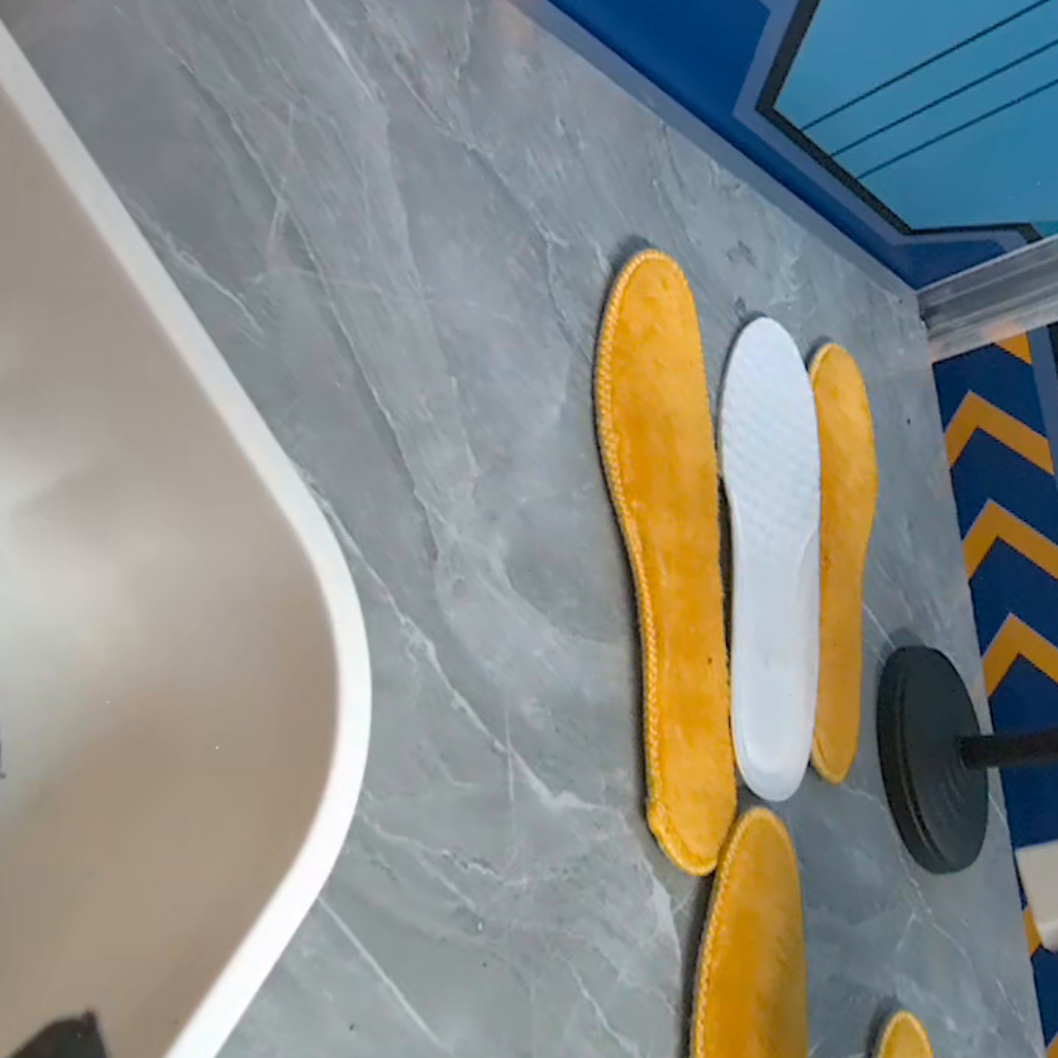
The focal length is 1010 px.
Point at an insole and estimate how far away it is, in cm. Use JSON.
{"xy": [771, 406], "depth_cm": 49.7}
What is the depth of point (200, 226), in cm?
27.3
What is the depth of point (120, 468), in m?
0.20
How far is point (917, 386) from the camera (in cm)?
68.8
